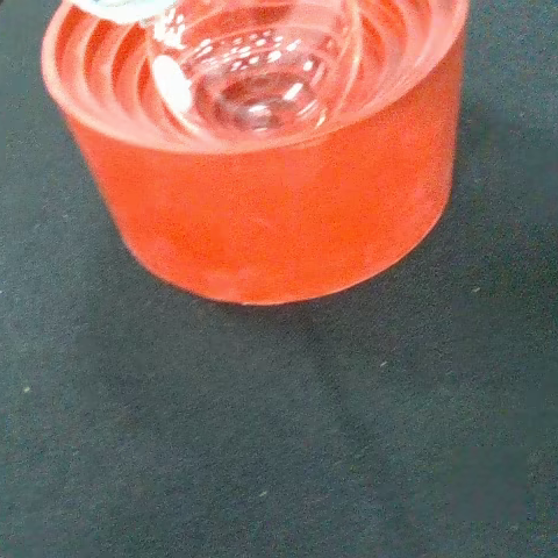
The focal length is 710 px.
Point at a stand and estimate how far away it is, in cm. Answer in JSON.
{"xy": [265, 208], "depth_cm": 14.4}
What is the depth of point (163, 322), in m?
0.172
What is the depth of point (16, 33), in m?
0.265
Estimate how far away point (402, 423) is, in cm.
14.5
